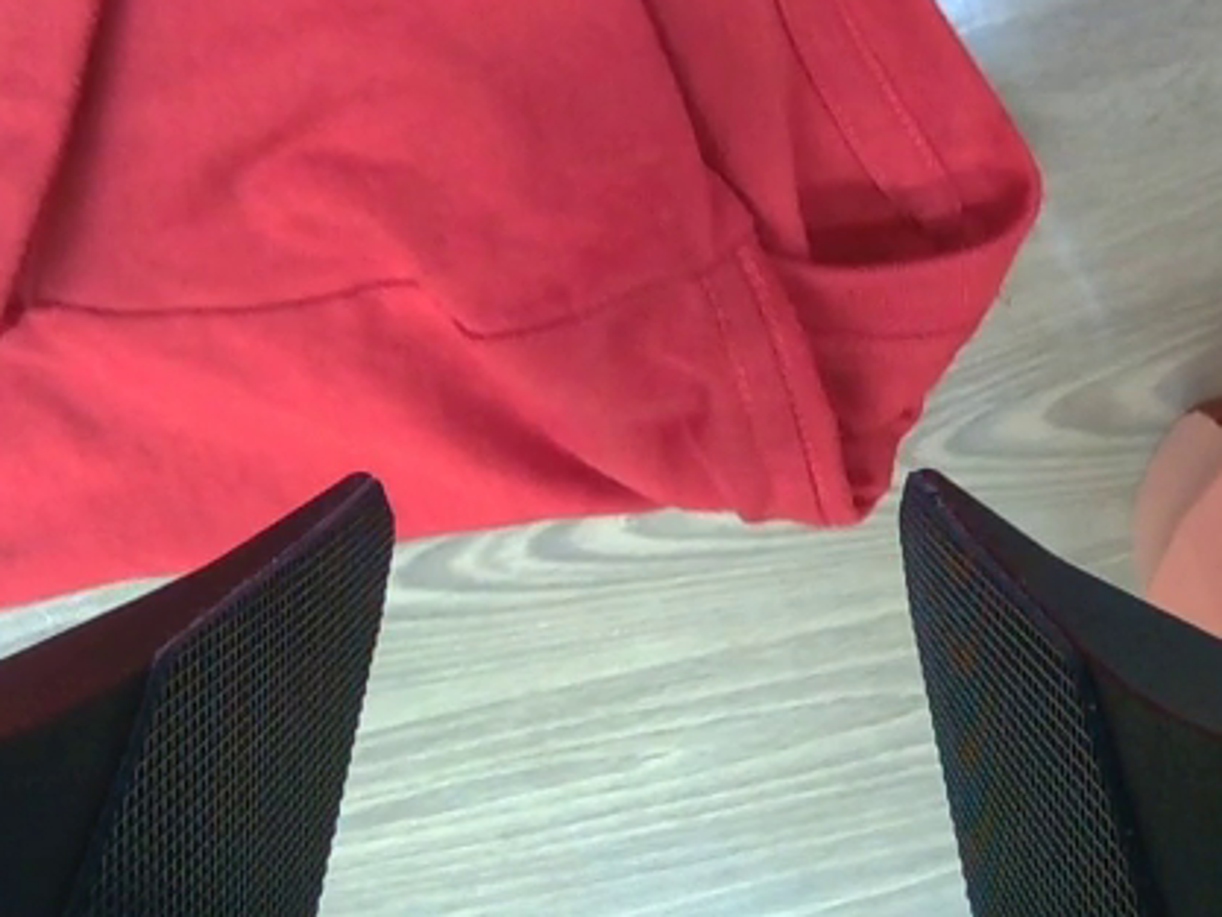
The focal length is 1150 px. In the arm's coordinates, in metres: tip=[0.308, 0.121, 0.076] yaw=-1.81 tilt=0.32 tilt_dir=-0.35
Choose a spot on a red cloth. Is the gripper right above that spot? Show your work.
Red cloth: pixel (303, 65)
Spot straight below the gripper: (636, 332)
Gap right in the image ≈ -0.050 m
Gap up in the image ≈ 0.040 m
Image right, in the arm's axes = (cos(yaw), sin(yaw)) = (cos(-1.81), sin(-1.81)) = (-0.237, -0.972)
Image up, in the arm's axes = (-sin(yaw), cos(yaw)) = (0.972, -0.237)
Move = gap right * image right + gap up * image up = -0.050 * (-0.237, -0.972) + 0.040 * (0.972, -0.237) = (0.051, 0.039) m
Goal = tip + move = (0.308, 0.121) + (0.051, 0.039) = (0.359, 0.160) m
Distance to move = sqrt(0.051^2 + 0.039^2) = 0.064 m
Lined up (within 0.02 m)? 0.064 >= 0.02, so no
